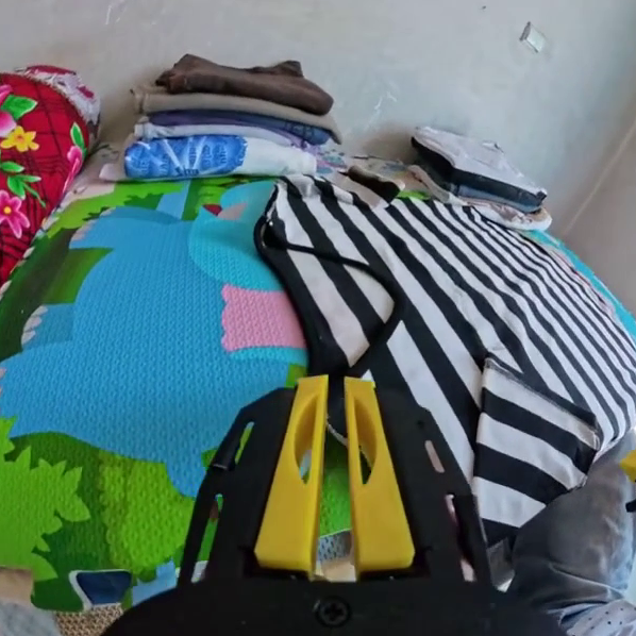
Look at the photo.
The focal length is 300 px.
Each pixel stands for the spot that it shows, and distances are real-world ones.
> Let me check the distance from the point at <511, 251> to the point at <224, 271>.
Between the point at <511, 251> and the point at <224, 271>, the distance is 0.671 m.
> Let me check the distance from the point at <377, 507> to the point at <168, 485>.
Between the point at <377, 507> and the point at <168, 485>, the distance is 0.186 m.
> Let me check the distance from the point at <239, 240> to the point at <383, 538>.
Between the point at <239, 240> and the point at <383, 538>, the distance is 0.425 m.
> I want to know how far the point at <377, 507> is from the camera.
The image puts the point at <377, 507> at a depth of 0.063 m.
